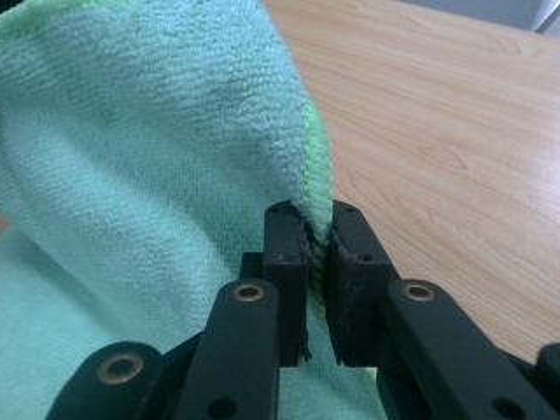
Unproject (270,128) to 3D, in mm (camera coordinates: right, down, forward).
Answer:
(-2, -20, 94)

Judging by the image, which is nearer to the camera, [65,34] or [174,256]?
[65,34]

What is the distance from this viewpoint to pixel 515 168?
240 millimetres

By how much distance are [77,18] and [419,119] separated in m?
0.239

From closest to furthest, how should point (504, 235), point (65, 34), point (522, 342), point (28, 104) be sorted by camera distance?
point (65, 34) < point (28, 104) < point (522, 342) < point (504, 235)

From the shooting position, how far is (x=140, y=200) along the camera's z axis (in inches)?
5.21

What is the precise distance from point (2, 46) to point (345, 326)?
11.5cm

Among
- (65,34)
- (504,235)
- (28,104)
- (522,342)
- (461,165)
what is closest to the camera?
(65,34)

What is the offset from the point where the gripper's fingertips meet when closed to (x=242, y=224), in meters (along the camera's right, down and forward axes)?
(-0.020, -0.004, 0.006)

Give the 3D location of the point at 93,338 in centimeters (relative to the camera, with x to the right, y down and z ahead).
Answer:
(-8.8, 6.1, 17.8)

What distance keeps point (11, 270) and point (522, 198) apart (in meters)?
0.294

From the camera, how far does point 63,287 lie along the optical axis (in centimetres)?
19.7

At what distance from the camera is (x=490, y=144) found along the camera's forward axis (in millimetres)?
256

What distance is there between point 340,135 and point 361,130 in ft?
0.053

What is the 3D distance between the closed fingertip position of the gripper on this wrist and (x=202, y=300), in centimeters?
4.4

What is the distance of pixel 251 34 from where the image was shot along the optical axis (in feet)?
0.307

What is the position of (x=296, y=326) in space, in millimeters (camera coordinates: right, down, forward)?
(3, 23, 76)

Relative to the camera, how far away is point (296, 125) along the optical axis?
94 millimetres

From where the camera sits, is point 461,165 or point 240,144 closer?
point 240,144

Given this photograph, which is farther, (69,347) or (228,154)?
(69,347)

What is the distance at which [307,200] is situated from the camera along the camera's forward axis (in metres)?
0.095

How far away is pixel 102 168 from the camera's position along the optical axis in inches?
5.20

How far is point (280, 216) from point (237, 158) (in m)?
0.020

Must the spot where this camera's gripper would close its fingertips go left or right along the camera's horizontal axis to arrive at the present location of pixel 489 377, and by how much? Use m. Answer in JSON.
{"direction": "right", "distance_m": 0.020}

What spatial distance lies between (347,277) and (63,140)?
0.111 meters

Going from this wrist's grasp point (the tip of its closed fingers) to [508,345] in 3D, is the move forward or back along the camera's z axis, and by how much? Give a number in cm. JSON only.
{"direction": "forward", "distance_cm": 5.6}

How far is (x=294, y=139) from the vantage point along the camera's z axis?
0.094m
